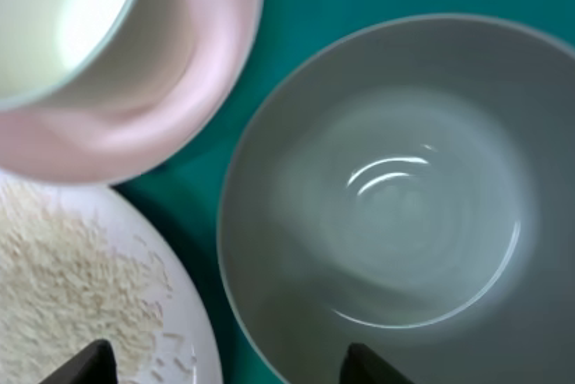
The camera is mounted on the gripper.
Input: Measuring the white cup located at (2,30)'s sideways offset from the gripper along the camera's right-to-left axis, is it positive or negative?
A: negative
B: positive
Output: B: positive
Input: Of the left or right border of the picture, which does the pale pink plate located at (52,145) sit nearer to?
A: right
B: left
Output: B: left
